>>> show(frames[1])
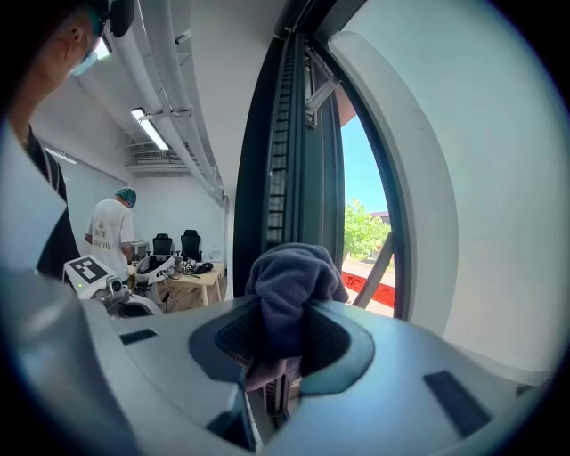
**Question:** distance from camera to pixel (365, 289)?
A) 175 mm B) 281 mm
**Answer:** A

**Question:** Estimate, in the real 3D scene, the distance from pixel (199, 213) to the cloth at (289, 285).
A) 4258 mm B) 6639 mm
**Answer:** A

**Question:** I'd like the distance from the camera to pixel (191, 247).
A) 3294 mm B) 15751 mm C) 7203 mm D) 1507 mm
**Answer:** A

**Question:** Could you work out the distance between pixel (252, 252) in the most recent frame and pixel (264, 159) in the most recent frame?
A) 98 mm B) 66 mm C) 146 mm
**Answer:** A

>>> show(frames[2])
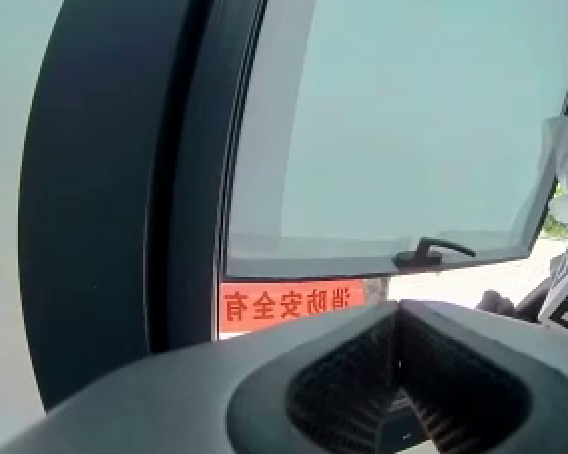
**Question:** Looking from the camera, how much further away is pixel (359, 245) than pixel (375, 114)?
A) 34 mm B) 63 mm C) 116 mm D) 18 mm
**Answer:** C

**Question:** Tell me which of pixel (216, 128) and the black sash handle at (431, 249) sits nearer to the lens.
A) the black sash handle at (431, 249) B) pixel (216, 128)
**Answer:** B

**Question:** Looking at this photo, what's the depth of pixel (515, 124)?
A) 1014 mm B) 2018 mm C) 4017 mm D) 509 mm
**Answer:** D

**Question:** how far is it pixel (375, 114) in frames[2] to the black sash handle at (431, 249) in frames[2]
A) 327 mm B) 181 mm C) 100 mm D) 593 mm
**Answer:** A

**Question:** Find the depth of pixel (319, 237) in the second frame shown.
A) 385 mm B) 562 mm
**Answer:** B

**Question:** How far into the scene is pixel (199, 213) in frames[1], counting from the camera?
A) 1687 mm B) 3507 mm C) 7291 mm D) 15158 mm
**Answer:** B

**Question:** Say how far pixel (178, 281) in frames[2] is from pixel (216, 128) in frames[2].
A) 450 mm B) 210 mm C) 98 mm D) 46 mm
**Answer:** C

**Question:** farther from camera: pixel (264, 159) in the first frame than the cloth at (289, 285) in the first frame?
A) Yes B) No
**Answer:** A

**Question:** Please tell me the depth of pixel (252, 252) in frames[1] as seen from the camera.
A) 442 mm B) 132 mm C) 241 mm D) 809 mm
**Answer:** B

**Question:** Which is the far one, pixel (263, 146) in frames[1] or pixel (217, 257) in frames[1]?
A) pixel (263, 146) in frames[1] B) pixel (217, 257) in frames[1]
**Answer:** B

